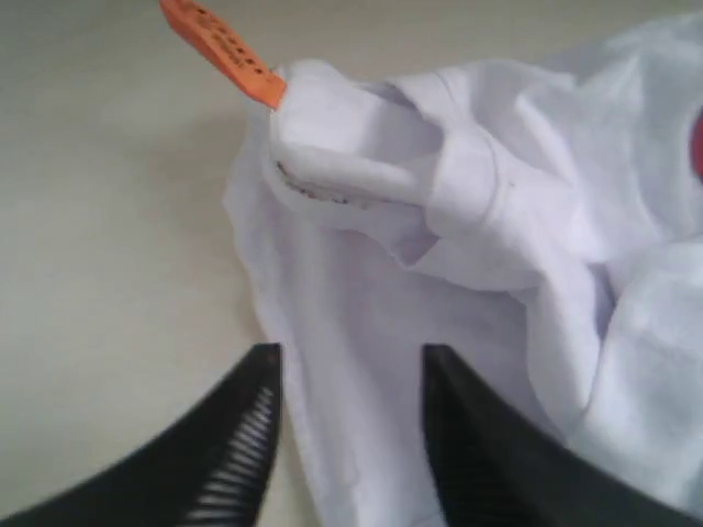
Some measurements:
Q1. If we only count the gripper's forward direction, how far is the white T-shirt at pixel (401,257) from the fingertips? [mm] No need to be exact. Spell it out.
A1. One hundred eleven millimetres

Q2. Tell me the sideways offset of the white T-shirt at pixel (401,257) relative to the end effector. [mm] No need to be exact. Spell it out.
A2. Right twenty millimetres

